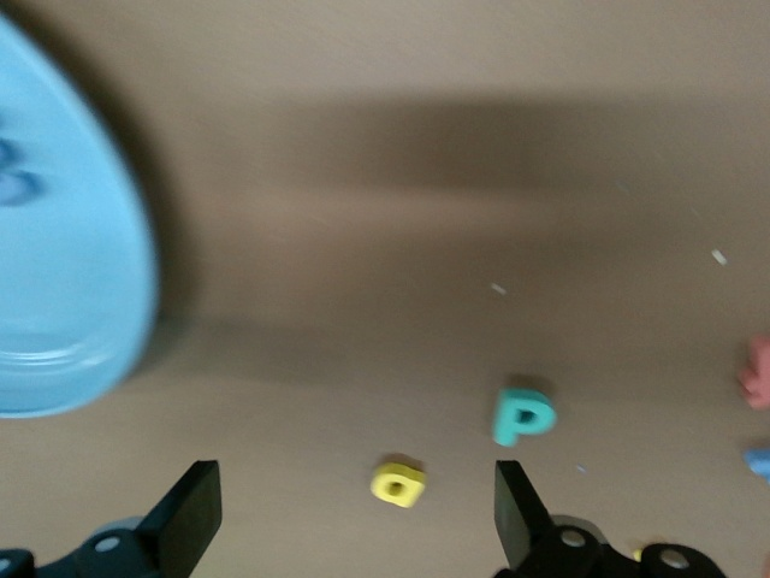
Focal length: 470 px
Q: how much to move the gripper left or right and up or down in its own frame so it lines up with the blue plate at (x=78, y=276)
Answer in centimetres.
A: 12.8 cm to the left; 6.6 cm up.
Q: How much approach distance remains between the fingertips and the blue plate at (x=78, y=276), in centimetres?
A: 4.8 cm.
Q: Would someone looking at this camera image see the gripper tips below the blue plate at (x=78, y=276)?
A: Yes.
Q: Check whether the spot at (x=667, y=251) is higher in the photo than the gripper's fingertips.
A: Yes.
